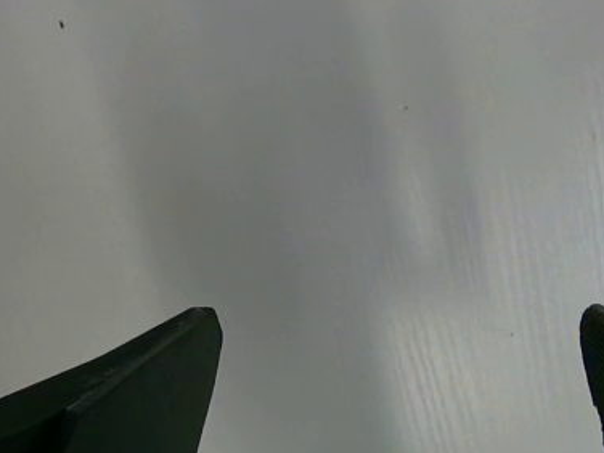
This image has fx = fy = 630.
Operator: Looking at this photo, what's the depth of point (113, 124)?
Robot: Around 0.285 m.
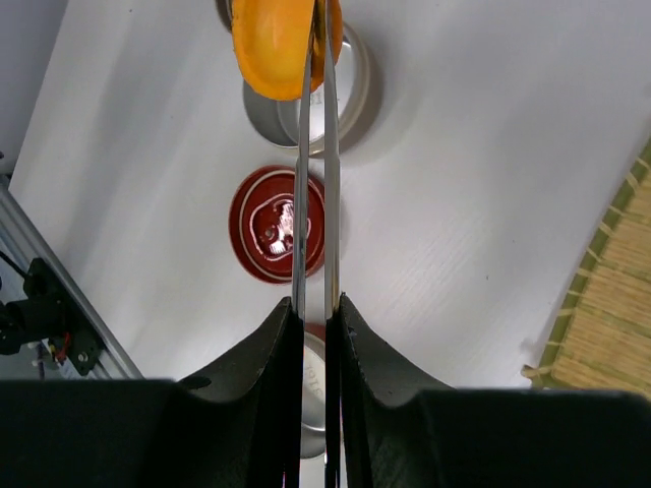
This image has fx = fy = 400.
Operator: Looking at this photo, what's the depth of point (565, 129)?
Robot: Around 0.282 m.
